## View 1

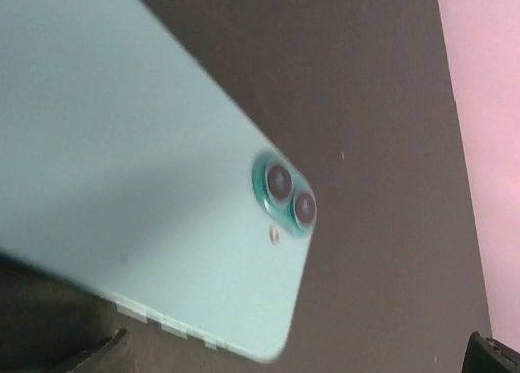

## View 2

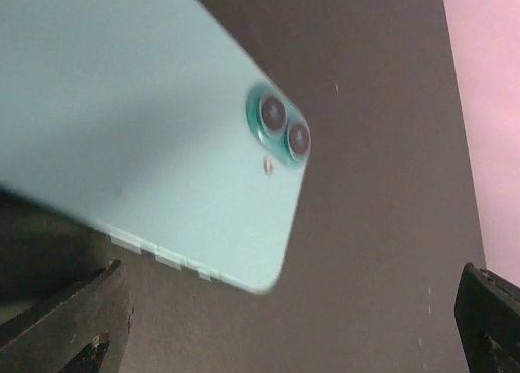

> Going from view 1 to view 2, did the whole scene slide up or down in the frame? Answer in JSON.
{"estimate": "up"}
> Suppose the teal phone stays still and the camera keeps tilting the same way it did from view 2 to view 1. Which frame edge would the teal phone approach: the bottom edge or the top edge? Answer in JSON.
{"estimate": "the bottom edge"}
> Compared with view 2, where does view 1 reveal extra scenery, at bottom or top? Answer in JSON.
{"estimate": "top"}
